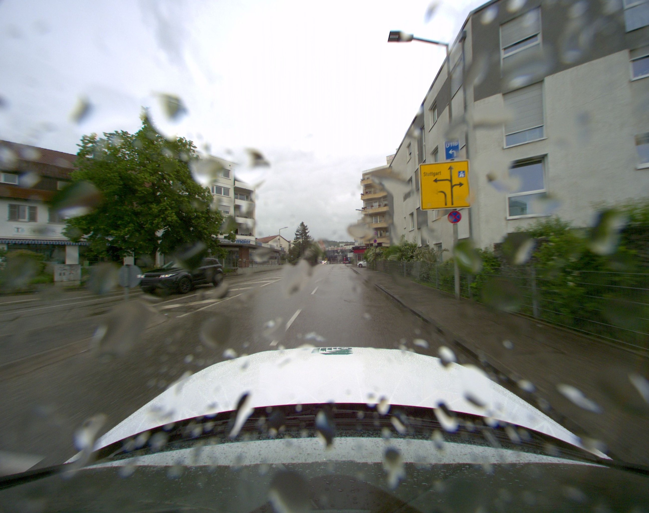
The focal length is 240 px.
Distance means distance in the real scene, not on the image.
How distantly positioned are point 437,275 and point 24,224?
1279 inches

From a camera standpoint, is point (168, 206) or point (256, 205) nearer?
point (168, 206)

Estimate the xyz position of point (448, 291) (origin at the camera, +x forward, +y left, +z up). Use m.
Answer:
(9.08, -4.45, -1.34)

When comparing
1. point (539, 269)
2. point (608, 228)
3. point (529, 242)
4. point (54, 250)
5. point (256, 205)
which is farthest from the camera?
point (256, 205)

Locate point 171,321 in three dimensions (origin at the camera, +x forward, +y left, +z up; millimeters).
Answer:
(5910, 3828, -1585)

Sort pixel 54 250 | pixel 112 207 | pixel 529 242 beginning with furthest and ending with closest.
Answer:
pixel 54 250
pixel 112 207
pixel 529 242

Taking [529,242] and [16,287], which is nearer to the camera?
[529,242]

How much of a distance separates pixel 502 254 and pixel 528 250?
0.92m

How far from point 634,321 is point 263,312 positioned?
7098mm

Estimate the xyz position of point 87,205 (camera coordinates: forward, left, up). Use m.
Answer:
(16.39, 16.30, 3.28)

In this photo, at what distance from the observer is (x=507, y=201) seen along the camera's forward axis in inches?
392

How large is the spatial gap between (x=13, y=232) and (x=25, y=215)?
19.2 ft

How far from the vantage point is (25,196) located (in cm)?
2067

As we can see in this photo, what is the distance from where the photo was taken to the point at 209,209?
2135cm

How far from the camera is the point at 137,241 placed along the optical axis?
1806 centimetres

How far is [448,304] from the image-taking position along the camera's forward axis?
7.22 meters

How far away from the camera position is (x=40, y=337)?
429cm

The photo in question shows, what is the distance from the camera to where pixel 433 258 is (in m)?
13.1

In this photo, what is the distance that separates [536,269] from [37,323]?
454 inches

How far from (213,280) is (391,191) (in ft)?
33.3

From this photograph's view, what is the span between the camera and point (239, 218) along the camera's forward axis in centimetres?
3760

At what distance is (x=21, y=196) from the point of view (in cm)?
2050

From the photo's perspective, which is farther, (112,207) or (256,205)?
(256,205)
